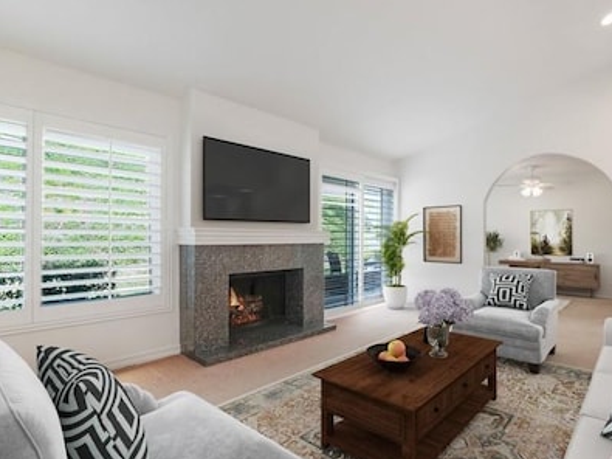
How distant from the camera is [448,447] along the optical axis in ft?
6.22

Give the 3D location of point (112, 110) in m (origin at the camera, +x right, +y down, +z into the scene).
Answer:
(-1.61, -1.01, 3.63)

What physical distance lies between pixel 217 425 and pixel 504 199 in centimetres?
820

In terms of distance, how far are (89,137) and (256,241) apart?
1693 mm

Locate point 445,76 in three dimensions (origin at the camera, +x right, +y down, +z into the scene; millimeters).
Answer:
(1594, -1694, 4008)

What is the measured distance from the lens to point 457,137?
5491 mm

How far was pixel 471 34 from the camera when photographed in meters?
3.34

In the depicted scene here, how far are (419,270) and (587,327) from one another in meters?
2.58

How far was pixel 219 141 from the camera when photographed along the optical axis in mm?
3935

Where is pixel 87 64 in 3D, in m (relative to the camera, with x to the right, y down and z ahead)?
(-1.68, -1.30, 3.40)

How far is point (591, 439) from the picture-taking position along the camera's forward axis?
4.02 feet

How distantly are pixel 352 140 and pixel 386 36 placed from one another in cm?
208

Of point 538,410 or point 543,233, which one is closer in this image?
point 538,410

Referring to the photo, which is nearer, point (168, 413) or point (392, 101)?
point (168, 413)

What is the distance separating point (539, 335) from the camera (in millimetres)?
2807

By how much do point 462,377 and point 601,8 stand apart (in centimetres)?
359

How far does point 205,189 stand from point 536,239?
7.01 metres

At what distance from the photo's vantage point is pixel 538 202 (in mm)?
7368

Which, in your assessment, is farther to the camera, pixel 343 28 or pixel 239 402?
pixel 343 28

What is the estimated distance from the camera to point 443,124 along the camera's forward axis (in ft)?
17.1

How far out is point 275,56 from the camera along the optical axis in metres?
3.49

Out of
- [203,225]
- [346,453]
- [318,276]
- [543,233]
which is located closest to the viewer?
[346,453]

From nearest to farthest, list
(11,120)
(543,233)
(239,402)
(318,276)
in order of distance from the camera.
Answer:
(239,402)
(11,120)
(318,276)
(543,233)
